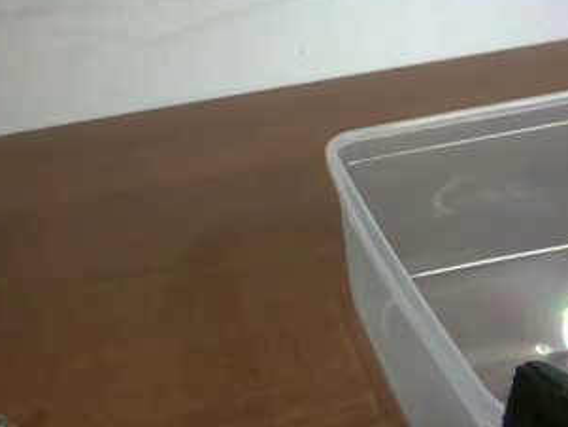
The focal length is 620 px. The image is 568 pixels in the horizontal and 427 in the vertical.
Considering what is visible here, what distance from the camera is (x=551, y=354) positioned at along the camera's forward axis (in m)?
0.322

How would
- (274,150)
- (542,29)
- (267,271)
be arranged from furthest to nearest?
(542,29) → (274,150) → (267,271)

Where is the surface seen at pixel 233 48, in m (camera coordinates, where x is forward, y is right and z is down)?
(0.602, -0.052, -0.164)

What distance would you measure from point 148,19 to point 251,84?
12.3 centimetres

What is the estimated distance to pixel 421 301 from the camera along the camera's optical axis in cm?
20.3

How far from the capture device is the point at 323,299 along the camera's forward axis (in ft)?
1.189

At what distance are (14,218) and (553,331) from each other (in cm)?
37.7

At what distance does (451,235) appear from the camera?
1.174 ft

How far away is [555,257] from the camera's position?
37.6cm

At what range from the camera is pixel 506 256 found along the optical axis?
14.76 inches

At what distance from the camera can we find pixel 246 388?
313 mm

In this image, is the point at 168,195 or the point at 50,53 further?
the point at 50,53

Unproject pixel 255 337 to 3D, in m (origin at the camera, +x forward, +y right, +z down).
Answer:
(0.341, -0.017, 0.068)

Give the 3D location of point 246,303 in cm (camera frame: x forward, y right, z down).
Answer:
(36.5, -2.3, 5.3)

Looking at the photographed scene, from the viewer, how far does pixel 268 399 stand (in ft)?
1.008

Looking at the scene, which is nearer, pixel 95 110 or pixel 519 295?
pixel 519 295

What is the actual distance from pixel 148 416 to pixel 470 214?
20.4cm

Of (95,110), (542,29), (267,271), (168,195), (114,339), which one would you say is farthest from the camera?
(542,29)

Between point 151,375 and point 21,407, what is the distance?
0.227 feet

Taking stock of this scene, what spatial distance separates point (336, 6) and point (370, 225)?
16.39 inches

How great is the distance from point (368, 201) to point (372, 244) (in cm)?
10.2

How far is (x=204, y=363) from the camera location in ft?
1.076

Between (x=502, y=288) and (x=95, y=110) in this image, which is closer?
(x=502, y=288)
